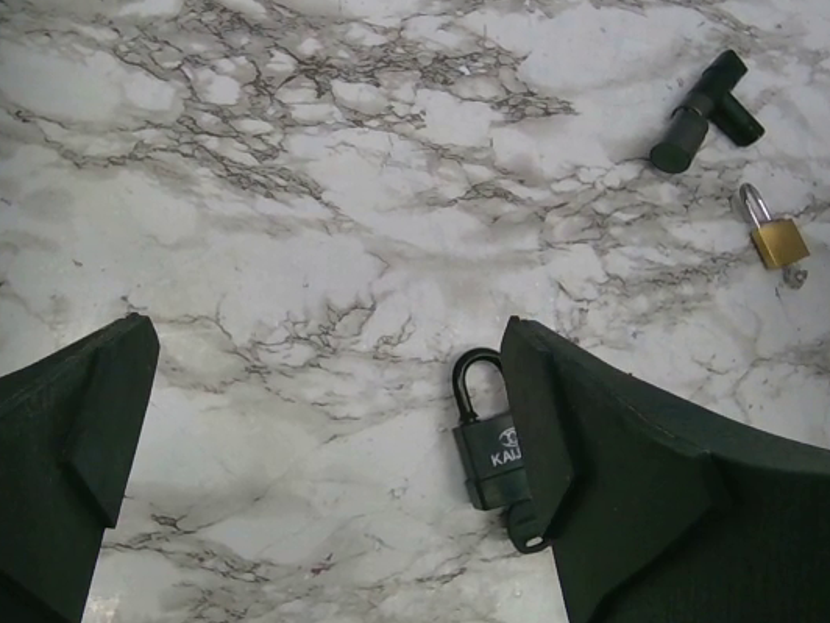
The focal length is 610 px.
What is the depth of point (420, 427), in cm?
36.6
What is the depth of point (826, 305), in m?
0.457
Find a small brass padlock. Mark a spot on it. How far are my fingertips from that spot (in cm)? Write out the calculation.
Where the fingertips would meet: pixel (328, 335), depth ≈ 14.9 cm
Small brass padlock: pixel (779, 241), depth ≈ 44.8 cm
Ahead = object depth - fingertip depth = 44.8 - 14.9 = 29.9 cm
Right of the fingertips ≈ 32.0 cm
Down from the fingertips ≈ -3.1 cm
Straight-line distance = sqrt(ahead^2 + right^2 + down^2) = sqrt(29.9^2 + 32.0^2 + (-3.1)^2) = 43.9 cm
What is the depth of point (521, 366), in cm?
14.1
